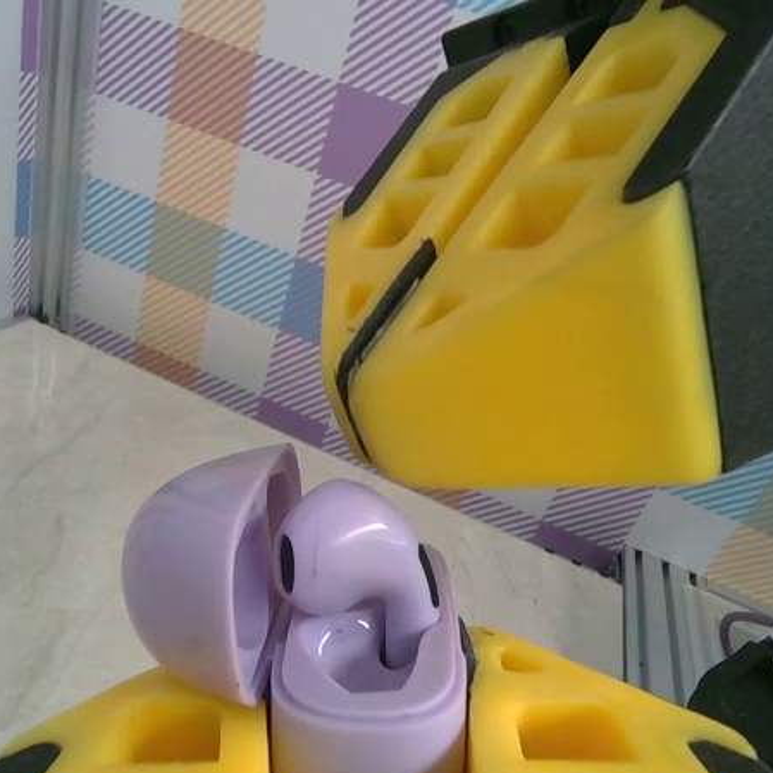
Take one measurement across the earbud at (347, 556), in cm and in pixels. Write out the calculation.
Actual span ≈ 2.0 cm
Edges: (286, 517), (439, 617)
Apparent span = √((439 − 286)² + (617 − 517)²) = 183 px
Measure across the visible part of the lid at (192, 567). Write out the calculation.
Actual span ≈ 1.6 cm
Edges: (122, 560), (271, 575)
Apparent span = √((271 − 122)² + (575 − 560)²) = 150 px
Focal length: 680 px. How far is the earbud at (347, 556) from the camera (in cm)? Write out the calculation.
Depth = focal length × actual span ÷ apparent span = 680 × 2.0 ÷ 183 = 7.4 cm
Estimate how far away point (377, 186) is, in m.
0.10
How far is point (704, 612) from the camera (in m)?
0.66
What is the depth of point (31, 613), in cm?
44.6
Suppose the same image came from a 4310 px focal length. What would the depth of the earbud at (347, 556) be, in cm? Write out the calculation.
Depth = focal length × actual span ÷ apparent span = 4310 × 2.0 ÷ 183 = 47.1 cm
